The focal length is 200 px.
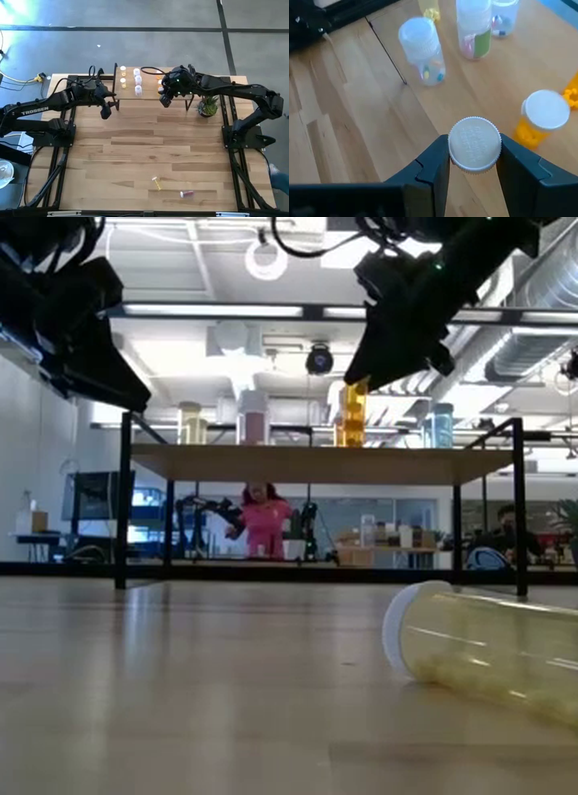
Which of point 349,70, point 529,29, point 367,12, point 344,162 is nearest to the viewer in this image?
point 529,29

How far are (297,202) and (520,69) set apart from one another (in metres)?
0.21

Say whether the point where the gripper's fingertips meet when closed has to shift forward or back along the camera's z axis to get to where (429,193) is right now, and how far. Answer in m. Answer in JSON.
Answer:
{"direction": "back", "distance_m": 0.052}

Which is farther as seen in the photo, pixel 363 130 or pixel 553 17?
pixel 363 130

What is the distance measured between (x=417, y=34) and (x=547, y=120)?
0.384 feet

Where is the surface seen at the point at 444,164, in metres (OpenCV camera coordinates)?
(0.005, 0.023, 0.079)

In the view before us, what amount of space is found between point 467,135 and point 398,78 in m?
0.34

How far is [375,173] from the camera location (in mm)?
328

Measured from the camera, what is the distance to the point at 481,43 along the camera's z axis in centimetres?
19.2

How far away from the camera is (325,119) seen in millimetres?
394

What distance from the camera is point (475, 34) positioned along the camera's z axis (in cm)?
18.1

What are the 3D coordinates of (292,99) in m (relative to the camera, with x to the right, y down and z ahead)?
(-0.287, -0.018, 0.431)

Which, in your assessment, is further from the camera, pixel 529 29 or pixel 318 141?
pixel 318 141

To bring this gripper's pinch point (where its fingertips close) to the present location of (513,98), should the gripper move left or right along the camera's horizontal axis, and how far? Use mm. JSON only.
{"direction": "right", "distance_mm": 56}

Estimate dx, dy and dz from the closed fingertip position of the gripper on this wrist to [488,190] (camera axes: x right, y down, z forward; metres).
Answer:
(0.021, 0.048, 0.045)

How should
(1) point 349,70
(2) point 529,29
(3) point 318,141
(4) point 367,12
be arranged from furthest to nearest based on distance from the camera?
(4) point 367,12
(1) point 349,70
(3) point 318,141
(2) point 529,29

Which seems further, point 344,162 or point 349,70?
point 349,70

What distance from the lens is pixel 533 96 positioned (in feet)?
0.38

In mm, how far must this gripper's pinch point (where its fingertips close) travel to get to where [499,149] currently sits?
21

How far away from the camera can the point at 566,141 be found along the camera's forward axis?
157 millimetres

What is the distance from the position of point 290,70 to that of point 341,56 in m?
0.12

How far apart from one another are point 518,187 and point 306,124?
1.398ft

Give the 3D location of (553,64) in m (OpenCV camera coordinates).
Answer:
(0.127, -0.046, 0.193)

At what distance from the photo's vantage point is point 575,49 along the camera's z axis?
0.20 meters

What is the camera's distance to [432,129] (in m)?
0.34

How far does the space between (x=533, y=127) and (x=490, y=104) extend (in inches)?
3.07

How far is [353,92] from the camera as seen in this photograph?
1.347 ft
